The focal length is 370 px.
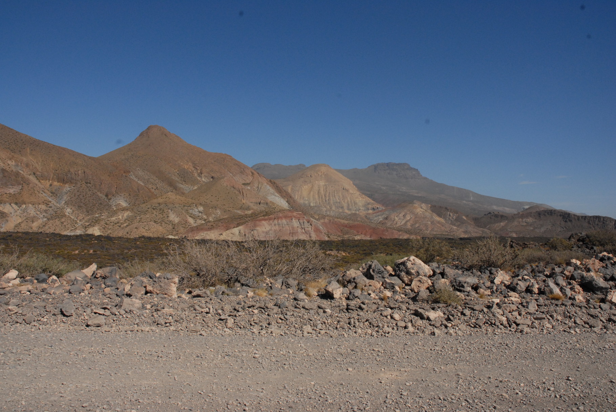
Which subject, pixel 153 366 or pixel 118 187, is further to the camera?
pixel 118 187

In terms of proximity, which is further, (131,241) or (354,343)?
(131,241)

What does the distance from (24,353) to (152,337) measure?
5.70ft

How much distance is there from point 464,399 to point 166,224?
4910cm

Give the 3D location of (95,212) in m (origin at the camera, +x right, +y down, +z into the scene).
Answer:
(-32.34, 0.95, 56.97)

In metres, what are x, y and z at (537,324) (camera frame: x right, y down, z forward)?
(4.51, 2.34, 7.36)

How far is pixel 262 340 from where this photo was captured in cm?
631

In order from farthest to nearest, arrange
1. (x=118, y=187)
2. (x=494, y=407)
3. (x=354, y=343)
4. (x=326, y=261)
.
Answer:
(x=118, y=187)
(x=326, y=261)
(x=354, y=343)
(x=494, y=407)

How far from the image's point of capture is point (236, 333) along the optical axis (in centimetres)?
661

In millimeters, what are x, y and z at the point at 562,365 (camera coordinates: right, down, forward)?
(3814, 2389, 5617)

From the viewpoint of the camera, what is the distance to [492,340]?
6570 millimetres

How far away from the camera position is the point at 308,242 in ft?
48.2

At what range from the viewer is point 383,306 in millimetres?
8008

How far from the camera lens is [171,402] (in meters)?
4.24

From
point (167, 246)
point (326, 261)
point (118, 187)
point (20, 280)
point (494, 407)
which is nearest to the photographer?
point (494, 407)

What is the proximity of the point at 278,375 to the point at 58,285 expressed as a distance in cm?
689

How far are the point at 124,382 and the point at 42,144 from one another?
7666cm

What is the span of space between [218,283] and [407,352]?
6.14 metres

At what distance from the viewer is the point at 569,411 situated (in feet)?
14.1

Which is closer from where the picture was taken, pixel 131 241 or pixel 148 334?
pixel 148 334

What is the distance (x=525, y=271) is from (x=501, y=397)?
27.5 feet

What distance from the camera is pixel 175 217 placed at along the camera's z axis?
51000 mm

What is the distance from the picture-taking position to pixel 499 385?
16.0 ft
